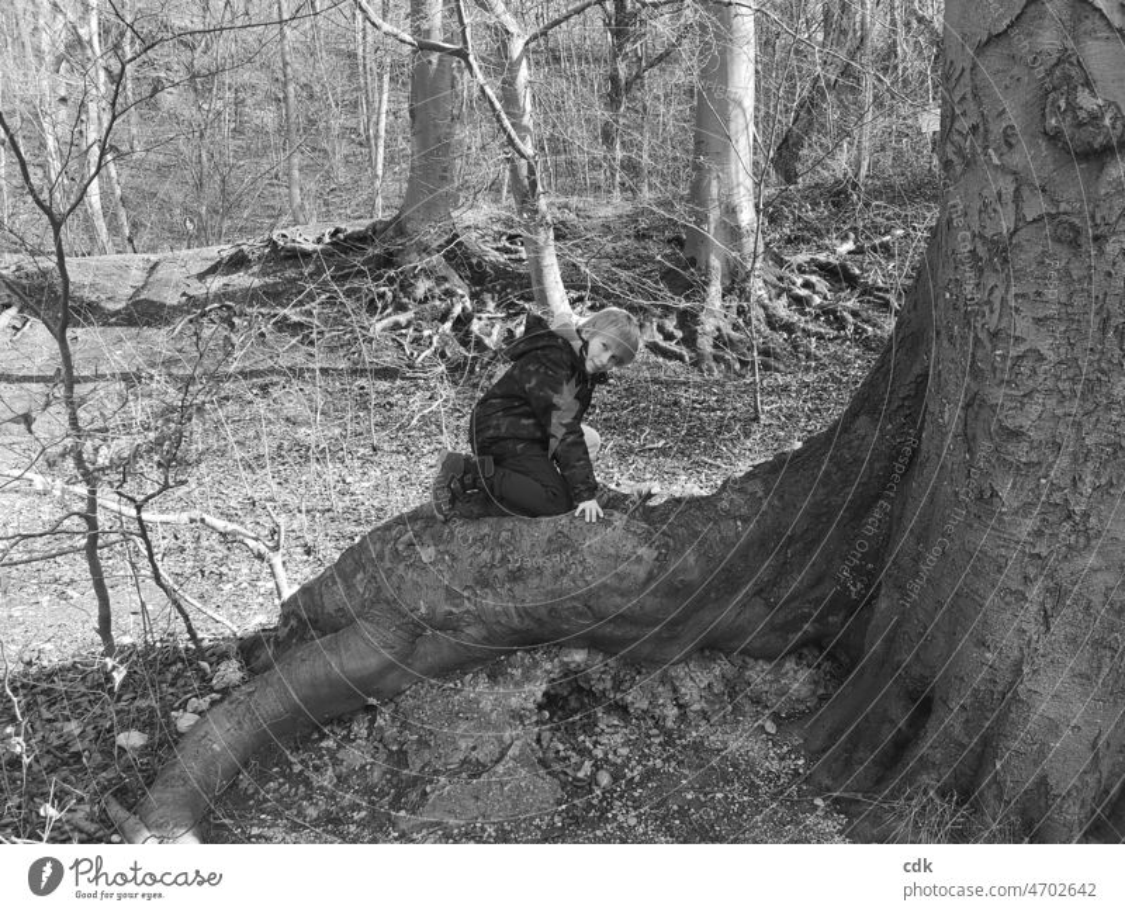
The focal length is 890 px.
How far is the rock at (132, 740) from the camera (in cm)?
341.6
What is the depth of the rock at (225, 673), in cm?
367.2
